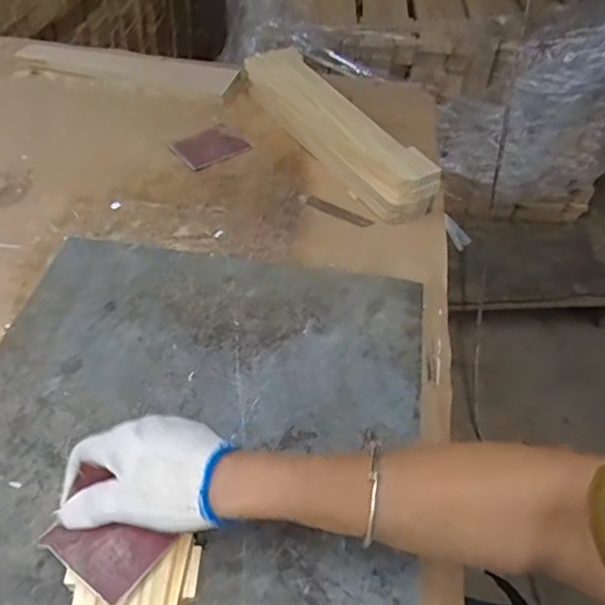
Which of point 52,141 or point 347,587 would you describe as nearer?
point 347,587

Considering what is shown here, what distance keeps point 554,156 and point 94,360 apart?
117.8cm

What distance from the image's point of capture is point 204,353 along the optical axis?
517mm

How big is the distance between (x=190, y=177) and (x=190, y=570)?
18.60 inches

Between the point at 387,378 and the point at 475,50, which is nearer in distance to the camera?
the point at 387,378

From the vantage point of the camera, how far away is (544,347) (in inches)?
52.70

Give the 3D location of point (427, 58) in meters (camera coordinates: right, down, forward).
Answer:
(0.262, -0.509, 1.152)

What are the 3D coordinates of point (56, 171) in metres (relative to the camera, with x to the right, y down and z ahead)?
(-0.308, -0.165, 0.692)

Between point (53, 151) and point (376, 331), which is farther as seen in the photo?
point (53, 151)

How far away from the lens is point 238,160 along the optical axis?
28.40 inches

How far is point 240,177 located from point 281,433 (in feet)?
1.185

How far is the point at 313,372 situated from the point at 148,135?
43.7cm

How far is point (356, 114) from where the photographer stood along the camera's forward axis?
67.1 cm

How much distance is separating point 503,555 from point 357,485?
93 mm

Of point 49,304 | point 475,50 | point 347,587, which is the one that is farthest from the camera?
point 475,50

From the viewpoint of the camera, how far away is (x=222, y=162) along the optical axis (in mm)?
721

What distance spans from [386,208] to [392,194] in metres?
0.024

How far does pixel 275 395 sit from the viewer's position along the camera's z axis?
491 millimetres

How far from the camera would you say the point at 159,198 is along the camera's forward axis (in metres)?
0.685

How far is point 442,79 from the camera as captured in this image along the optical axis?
1202mm

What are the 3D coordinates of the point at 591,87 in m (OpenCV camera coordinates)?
(0.590, -0.440, 1.127)

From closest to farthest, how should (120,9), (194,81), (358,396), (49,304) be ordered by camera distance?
(358,396), (49,304), (194,81), (120,9)

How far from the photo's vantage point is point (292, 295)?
0.570m
